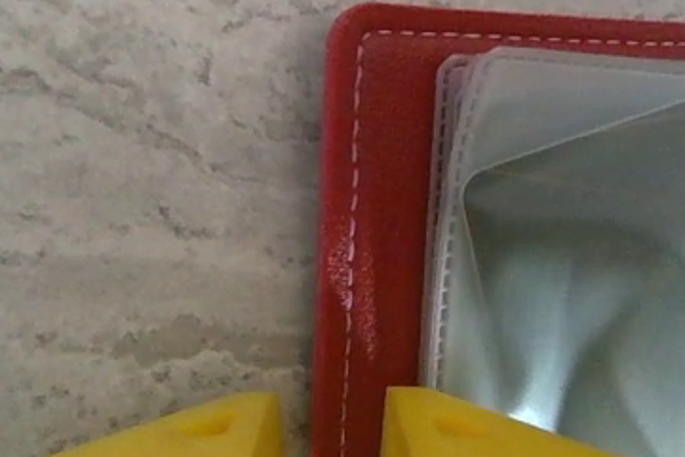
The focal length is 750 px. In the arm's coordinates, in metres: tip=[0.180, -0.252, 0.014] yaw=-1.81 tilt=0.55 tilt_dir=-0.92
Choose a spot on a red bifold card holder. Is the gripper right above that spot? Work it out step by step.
Red bifold card holder: pixel (512, 202)
Spot straight below the gripper: (331, 428)
Gap right in the image ≈ 0.019 m
Gap up in the image ≈ 0.028 m
Image right, in the arm's axes = (cos(yaw), sin(yaw)) = (cos(-1.81), sin(-1.81)) = (-0.237, -0.972)
Image up, in the arm's axes = (-sin(yaw), cos(yaw)) = (0.972, -0.237)
Move = gap right × image right + gap up × image up = 0.019 × (-0.237, -0.972) + 0.028 × (0.972, -0.237) = (0.023, -0.025) m
Goal = tip + move = (0.180, -0.252) + (0.023, -0.025) = (0.203, -0.277) m
Distance to move = √(0.023² + (-0.025)²) = 0.034 m
Lined up (within 0.02 m)? 0.034 ≥ 0.02, so no
